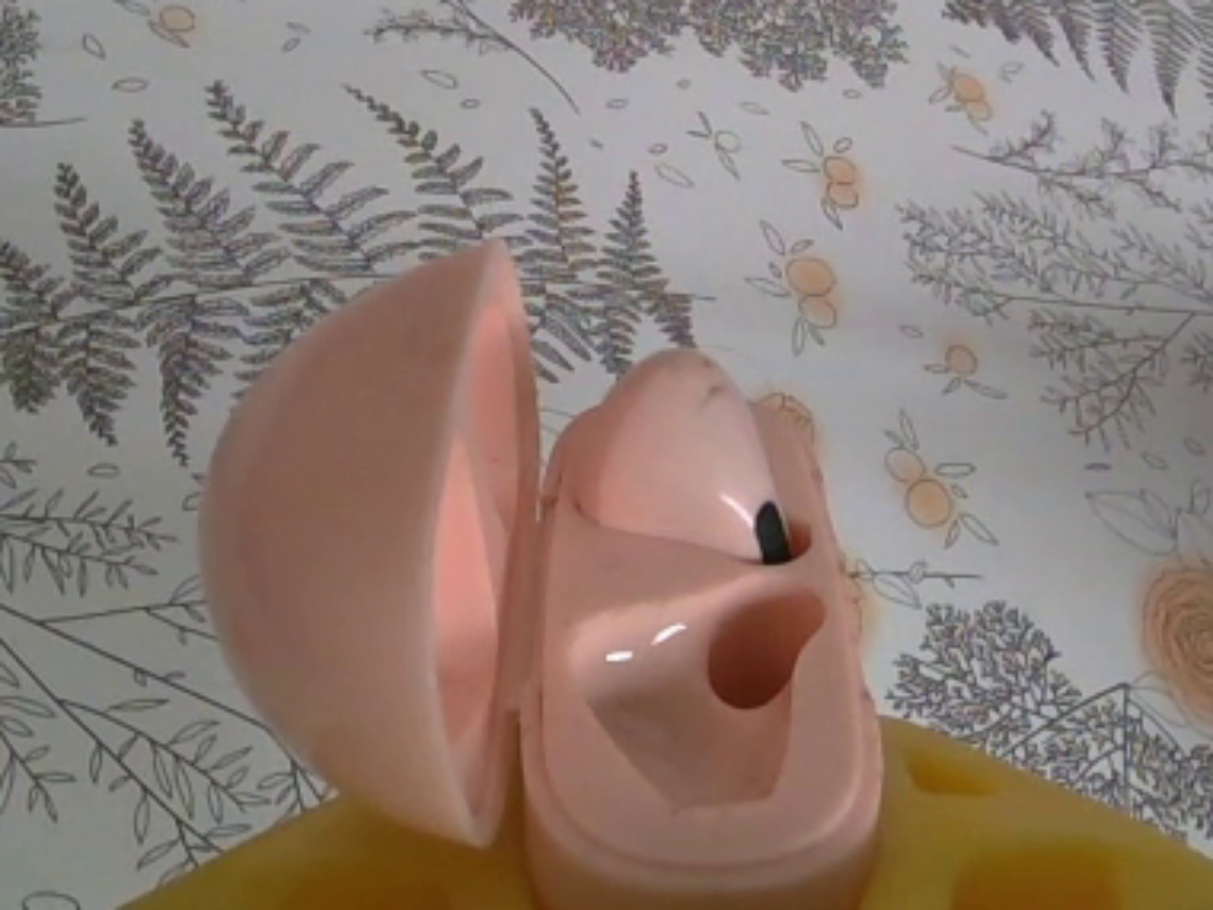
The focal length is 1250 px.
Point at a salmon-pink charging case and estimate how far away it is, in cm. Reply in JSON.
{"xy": [633, 640], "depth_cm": 7.7}
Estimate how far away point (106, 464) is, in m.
0.22
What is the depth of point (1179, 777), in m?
0.27
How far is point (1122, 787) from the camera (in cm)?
26.6
